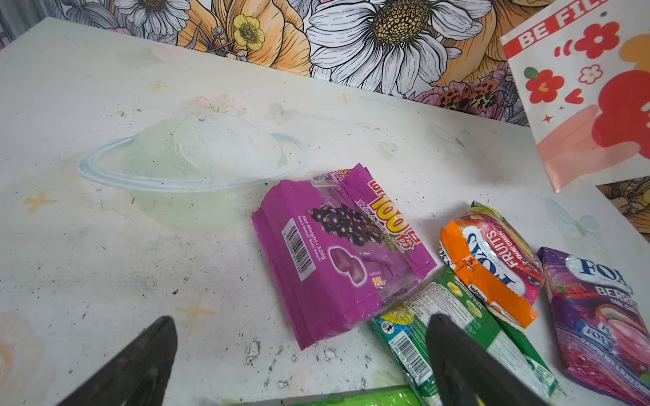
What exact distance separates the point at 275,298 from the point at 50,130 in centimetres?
31.6

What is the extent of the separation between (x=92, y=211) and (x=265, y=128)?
23.4 cm

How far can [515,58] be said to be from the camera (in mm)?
362

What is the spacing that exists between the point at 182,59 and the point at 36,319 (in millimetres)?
395

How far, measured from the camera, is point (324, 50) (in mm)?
507

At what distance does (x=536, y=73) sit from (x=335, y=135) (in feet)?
0.91

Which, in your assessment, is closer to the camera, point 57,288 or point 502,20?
point 57,288

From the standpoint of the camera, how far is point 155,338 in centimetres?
8.0

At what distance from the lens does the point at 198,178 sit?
11.81 inches

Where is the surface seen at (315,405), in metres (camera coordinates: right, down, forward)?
(-0.009, 0.150, 0.217)

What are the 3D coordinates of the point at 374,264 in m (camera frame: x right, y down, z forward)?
(0.043, 0.051, 0.241)

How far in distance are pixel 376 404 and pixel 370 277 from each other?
0.324 feet

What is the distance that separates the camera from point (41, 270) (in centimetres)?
20.1

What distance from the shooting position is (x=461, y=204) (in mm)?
433

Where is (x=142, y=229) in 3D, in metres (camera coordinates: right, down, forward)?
(-0.183, 0.025, 0.246)

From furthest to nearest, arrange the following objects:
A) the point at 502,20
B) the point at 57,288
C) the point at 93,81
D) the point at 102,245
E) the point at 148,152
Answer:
the point at 502,20 → the point at 93,81 → the point at 148,152 → the point at 102,245 → the point at 57,288

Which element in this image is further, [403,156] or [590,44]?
[403,156]

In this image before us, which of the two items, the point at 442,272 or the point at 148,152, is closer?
the point at 148,152

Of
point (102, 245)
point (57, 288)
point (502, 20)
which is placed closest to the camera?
point (57, 288)

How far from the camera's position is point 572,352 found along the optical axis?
316mm

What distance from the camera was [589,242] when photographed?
1.601 feet

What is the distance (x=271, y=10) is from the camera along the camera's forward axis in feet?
1.44

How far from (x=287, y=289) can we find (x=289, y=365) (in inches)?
2.30
